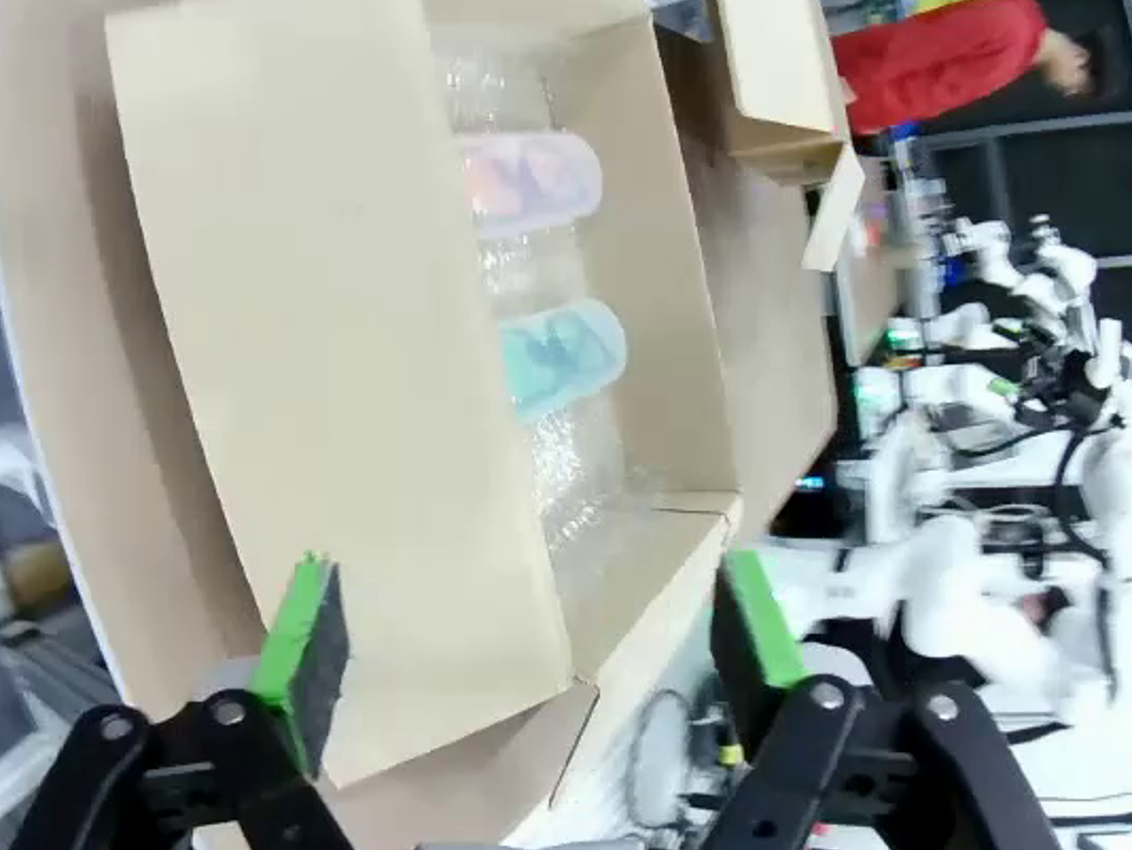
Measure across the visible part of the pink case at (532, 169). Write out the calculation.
True size ~ 6.2 cm
Edges: (525, 131), (543, 227)
Size in the image = sqrt((543 - 525)**2 + (227 - 131)**2) = 98 px
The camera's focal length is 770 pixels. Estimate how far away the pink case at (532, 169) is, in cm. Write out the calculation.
Depth = focal length * true size / size in the image = 770 * 6.2 / 98 = 48.7 cm
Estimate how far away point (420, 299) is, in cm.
30.7
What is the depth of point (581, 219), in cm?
56.6
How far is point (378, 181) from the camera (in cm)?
29.9
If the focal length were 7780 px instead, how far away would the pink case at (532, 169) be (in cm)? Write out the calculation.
Depth = focal length * true size / size in the image = 7780 * 6.2 / 98 = 492.2 cm
